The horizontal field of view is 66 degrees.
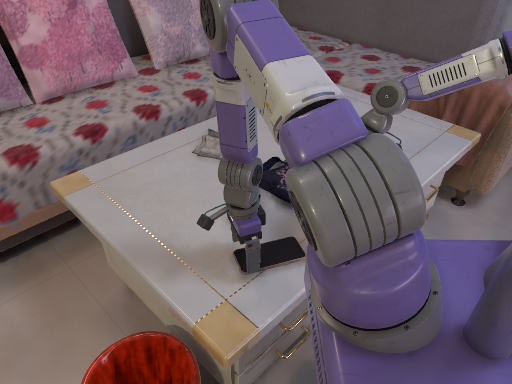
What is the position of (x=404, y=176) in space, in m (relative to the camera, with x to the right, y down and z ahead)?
(0.135, -0.014, 0.355)

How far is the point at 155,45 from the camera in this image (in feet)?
6.582

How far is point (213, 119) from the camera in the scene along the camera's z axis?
1529mm

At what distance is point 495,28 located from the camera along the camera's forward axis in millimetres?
2075

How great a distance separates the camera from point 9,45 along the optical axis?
1.747 meters

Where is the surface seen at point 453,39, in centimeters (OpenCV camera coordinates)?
(105.5, -81.5, 209.5)

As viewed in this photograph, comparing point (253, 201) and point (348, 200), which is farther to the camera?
point (253, 201)

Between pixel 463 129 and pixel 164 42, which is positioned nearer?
pixel 463 129

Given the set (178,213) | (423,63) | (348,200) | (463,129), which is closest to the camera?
(348,200)

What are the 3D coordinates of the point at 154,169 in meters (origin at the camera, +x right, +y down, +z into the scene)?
(-0.321, -0.071, 1.240)

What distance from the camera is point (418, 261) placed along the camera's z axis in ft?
1.332

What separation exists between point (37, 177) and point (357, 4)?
6.665 feet

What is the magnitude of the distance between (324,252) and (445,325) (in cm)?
22.2

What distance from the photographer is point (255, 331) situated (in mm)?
785

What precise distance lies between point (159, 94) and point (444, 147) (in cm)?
121.1

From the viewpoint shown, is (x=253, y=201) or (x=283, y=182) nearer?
(x=253, y=201)

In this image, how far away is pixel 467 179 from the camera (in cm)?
177.2

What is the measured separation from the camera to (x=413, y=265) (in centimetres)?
40.5

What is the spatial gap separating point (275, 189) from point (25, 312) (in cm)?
98.0

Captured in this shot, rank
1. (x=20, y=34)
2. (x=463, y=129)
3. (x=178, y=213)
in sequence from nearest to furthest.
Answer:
(x=178, y=213), (x=463, y=129), (x=20, y=34)

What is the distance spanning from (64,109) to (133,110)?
0.952ft

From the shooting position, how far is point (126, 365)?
1.004 metres

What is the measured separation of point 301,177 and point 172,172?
2.982 feet
